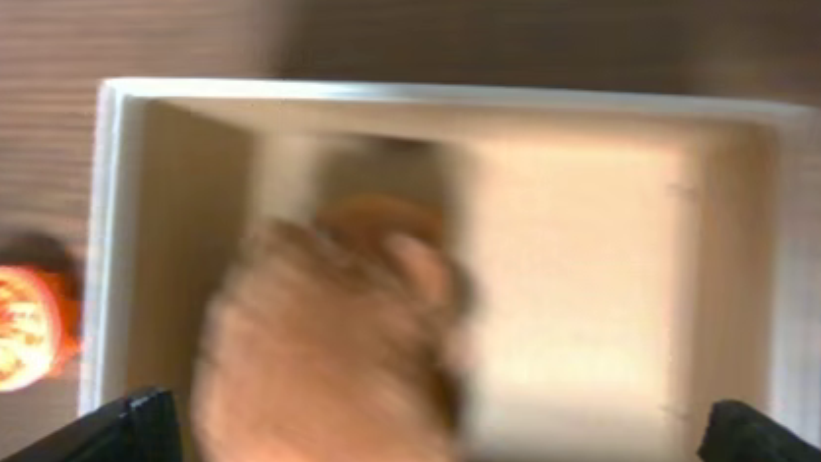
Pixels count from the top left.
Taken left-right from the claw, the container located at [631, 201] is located 7.8 cm to the right.
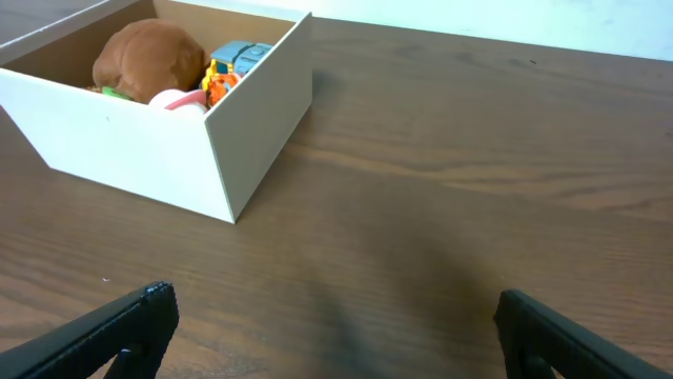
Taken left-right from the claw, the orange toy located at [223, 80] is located 10.2 cm to the left.
